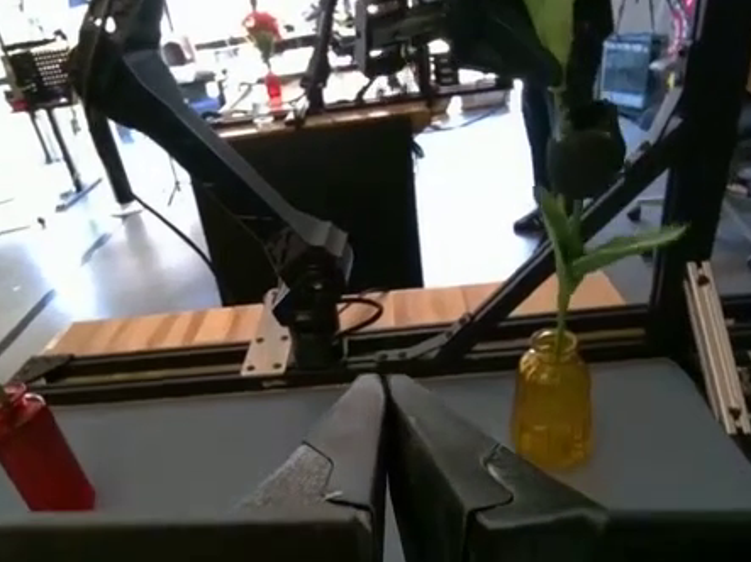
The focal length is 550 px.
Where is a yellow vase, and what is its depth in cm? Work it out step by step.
Position in the image: (553, 403)
Endpoints: (514, 399), (590, 399)
Size in pixels = 590 - 514 = 76 px
Physical size ~ 5.8 cm
Distance = focal length * physical size / size in pixels = 550 * 5.8 / 76 = 42.0 cm
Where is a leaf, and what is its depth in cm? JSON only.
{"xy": [587, 264], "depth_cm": 30.8}
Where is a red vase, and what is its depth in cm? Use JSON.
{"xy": [22, 434], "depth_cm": 43.9}
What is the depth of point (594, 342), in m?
0.57
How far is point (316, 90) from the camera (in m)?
1.82
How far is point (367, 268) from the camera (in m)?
1.79
